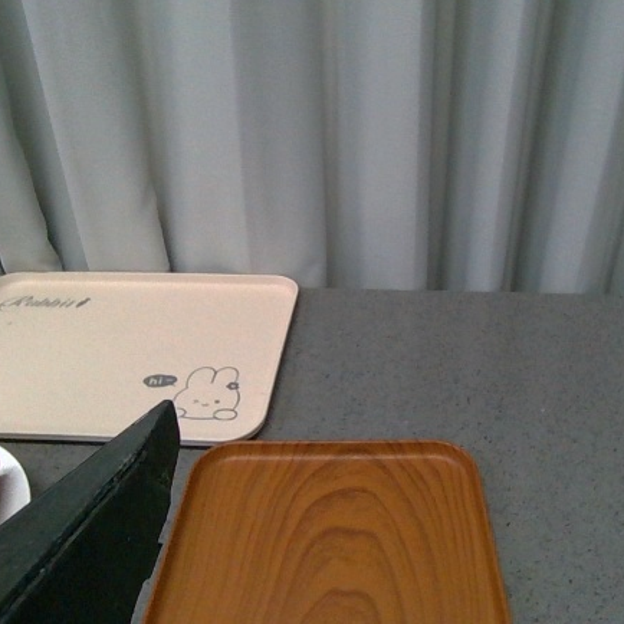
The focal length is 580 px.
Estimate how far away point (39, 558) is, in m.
0.064
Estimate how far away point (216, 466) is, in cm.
44.7
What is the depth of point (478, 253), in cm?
66.5
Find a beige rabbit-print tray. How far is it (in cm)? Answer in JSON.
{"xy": [56, 354], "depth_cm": 57.3}
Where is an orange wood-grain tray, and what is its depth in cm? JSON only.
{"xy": [295, 531], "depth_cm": 39.7}
